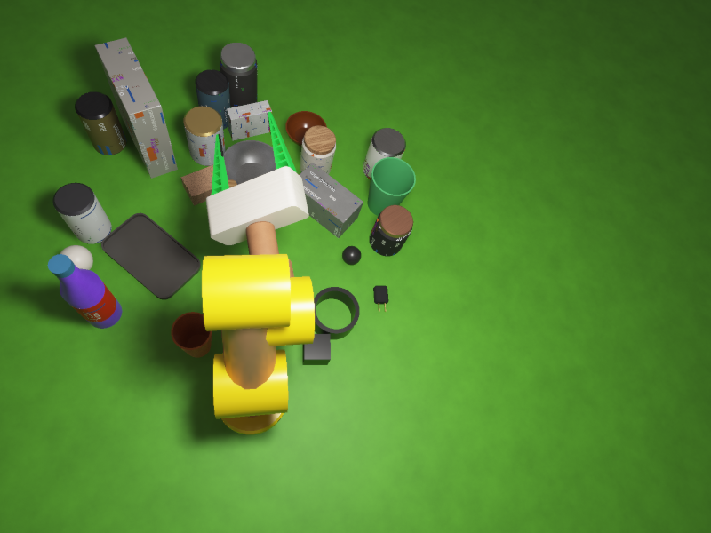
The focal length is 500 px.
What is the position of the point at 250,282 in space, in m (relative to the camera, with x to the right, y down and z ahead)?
(-0.128, 0.019, 0.612)

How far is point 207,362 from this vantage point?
36.35 inches

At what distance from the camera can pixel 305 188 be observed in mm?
1018

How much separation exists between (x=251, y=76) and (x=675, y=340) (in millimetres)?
1085

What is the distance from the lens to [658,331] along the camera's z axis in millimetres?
1117

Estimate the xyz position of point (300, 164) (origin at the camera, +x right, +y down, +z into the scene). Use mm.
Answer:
(-119, -221, 1093)

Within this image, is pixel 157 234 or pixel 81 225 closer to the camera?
pixel 81 225

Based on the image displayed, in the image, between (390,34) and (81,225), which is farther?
(390,34)

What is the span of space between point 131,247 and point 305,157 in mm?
387

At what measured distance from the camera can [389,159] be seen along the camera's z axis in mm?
1035

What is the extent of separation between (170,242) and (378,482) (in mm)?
603

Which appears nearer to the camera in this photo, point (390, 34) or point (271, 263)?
point (271, 263)

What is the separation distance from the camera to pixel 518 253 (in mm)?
1133

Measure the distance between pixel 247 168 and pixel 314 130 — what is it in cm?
17.4

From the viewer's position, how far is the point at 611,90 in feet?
4.57

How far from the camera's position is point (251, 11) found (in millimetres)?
1273

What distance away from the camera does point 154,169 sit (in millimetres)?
1024
